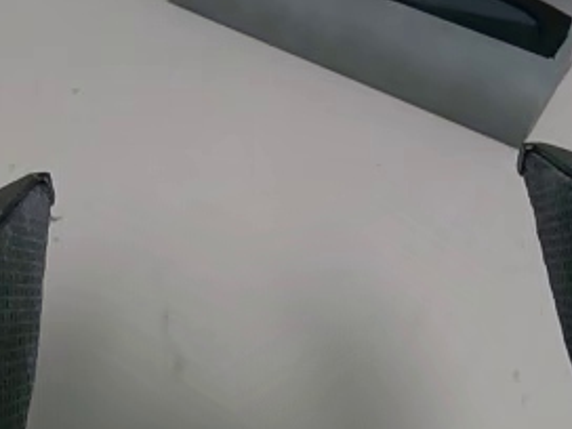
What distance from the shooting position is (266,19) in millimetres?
320

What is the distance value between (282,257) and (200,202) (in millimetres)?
32

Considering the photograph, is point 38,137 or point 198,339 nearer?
point 198,339

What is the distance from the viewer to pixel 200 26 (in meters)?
0.331

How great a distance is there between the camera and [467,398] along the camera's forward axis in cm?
21.6

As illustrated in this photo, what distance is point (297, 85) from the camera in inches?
12.20

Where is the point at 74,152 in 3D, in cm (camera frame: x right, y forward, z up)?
(-6.9, 26.6, 2.0)

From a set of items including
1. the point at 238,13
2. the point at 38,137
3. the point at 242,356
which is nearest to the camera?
the point at 242,356

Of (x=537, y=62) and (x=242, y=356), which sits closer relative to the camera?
(x=242, y=356)

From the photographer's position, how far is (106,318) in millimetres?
216

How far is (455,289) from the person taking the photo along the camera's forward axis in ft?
0.802

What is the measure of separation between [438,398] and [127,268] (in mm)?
90

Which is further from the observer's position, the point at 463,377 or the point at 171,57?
the point at 171,57

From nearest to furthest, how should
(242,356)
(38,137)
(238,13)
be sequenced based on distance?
(242,356) → (38,137) → (238,13)

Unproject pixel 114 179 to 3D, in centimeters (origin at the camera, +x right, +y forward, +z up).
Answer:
(-5.5, 25.9, 1.1)

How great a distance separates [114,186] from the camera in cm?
25.7

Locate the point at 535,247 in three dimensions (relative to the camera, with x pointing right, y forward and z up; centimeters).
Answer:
(7.6, 26.1, -1.0)

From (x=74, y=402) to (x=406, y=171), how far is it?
5.41 inches

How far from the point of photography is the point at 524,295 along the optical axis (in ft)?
0.805

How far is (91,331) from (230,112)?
0.108 m

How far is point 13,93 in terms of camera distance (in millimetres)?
282

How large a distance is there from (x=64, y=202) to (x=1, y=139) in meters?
0.037

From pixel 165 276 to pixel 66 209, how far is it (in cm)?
4.0
